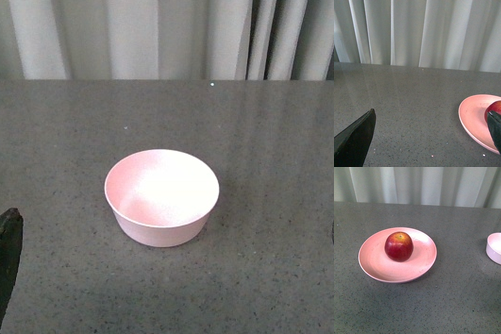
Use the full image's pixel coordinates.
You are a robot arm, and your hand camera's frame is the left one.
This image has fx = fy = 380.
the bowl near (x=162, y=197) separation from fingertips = 35 cm
